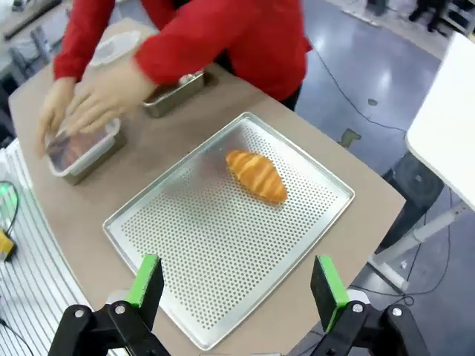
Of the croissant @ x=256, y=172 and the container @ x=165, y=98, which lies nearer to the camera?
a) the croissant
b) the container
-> a) the croissant
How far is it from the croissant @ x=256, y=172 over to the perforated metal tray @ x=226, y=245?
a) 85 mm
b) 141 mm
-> b) 141 mm
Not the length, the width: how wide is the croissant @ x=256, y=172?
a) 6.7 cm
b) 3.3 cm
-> a) 6.7 cm
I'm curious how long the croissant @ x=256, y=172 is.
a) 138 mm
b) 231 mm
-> a) 138 mm
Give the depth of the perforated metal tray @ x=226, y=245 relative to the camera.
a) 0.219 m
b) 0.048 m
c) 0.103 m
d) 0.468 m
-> d) 0.468 m
